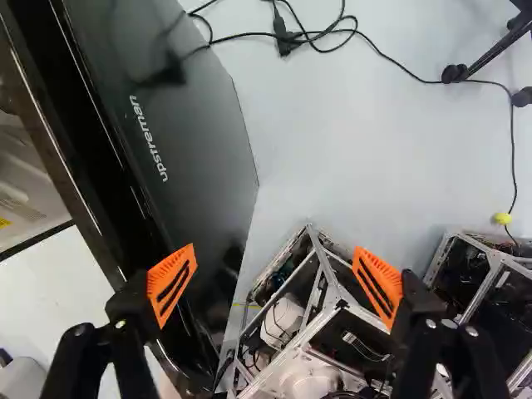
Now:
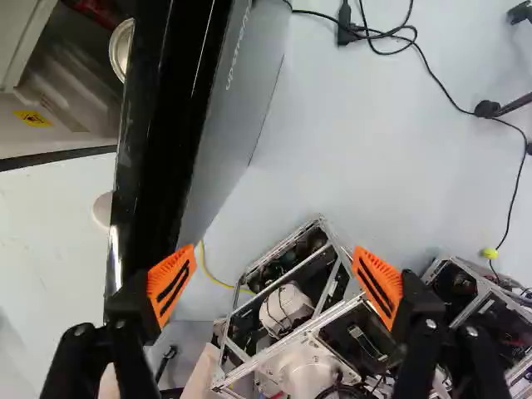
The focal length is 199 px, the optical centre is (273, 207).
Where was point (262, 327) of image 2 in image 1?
[266, 345]
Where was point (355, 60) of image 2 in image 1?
[303, 65]
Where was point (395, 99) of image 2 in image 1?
[353, 90]
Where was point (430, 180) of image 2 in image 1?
[414, 160]
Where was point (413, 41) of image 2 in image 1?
[355, 29]
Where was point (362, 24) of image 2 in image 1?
[299, 30]
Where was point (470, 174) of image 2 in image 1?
[457, 142]
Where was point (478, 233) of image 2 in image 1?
[484, 200]
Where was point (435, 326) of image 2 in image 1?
on the gripper
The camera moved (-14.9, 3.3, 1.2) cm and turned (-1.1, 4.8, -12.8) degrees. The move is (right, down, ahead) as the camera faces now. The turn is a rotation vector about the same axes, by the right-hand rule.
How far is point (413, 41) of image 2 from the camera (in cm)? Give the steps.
Match in image 1: (355, 29)
Lens distortion: too large to triangulate
Depth ≈ 75.6 cm
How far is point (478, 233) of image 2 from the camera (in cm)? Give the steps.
Match in image 1: (484, 200)
Lens distortion: small
With the camera's turn undone = (484, 200) rotated by (1.1, -4.8, 12.8) degrees = (448, 238)
Shift in x = 448 - 478 = -30 px
Pixels from centre = 448 - 273 = 175 px
Depth = (focal length · move right - pixels from centre · move ahead) / shift = (199 · (-14.9) - 175 · 1.2) / (-30) = (-2965.1 - 210) / (-30) = -3175.1 / (-30) = 105.8 cm
